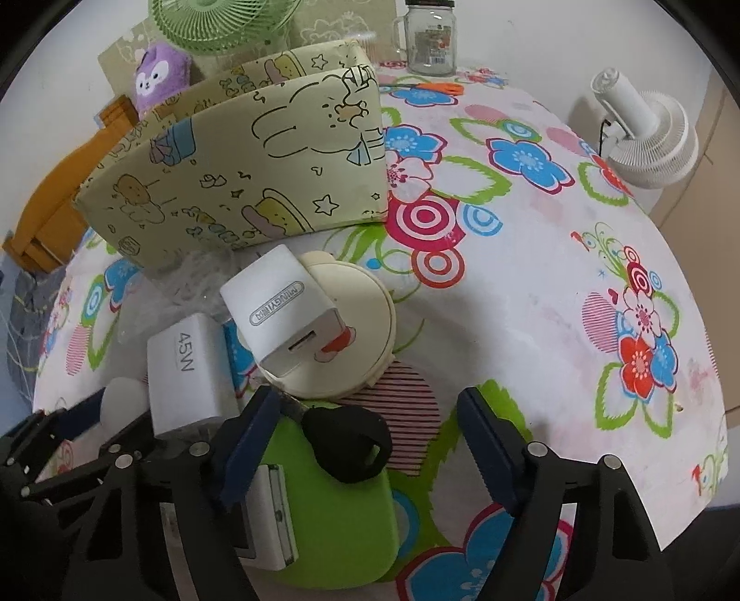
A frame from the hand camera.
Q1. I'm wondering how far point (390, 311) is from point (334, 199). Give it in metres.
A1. 0.069

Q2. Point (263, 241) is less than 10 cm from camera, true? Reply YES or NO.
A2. NO

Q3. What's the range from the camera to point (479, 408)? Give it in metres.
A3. 0.092

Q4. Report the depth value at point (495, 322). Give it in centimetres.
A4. 13.3

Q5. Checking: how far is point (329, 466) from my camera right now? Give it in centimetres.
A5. 10.2

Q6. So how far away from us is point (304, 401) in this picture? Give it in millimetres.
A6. 123

